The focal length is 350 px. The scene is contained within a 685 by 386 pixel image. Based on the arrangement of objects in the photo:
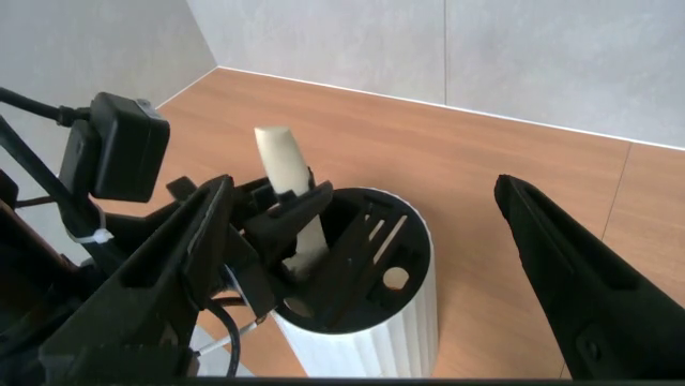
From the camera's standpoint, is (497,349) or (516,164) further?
(516,164)

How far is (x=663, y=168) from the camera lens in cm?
52.2

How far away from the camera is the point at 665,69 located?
1.552ft

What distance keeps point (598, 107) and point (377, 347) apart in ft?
1.776

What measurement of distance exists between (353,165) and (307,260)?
1.342 ft

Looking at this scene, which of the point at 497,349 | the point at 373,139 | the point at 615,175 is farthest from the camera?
the point at 373,139

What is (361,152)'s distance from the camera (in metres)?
0.713

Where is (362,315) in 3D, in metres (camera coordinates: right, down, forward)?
(0.016, 0.093, 0.264)

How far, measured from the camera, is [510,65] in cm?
58.9

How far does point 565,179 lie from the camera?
1.800ft

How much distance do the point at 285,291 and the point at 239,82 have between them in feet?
2.981

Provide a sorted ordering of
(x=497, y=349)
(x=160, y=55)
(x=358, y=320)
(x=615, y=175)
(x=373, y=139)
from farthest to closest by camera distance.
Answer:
(x=160, y=55)
(x=373, y=139)
(x=615, y=175)
(x=497, y=349)
(x=358, y=320)

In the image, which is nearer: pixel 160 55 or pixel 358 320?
pixel 358 320

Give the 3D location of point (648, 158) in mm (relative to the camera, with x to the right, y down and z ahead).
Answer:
(474, -52, 537)

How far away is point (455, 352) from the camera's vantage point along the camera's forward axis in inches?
16.43

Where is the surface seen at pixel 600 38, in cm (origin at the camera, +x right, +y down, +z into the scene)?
(36.6, -21.6, 49.0)

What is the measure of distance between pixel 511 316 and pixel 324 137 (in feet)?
1.659

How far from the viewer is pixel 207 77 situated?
3.675ft

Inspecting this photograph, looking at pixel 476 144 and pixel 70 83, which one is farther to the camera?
pixel 70 83

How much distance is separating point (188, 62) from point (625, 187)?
109.6 cm

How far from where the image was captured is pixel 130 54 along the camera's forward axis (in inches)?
36.42

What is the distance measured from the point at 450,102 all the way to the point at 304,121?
334 millimetres

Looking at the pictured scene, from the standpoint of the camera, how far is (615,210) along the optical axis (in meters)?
0.495
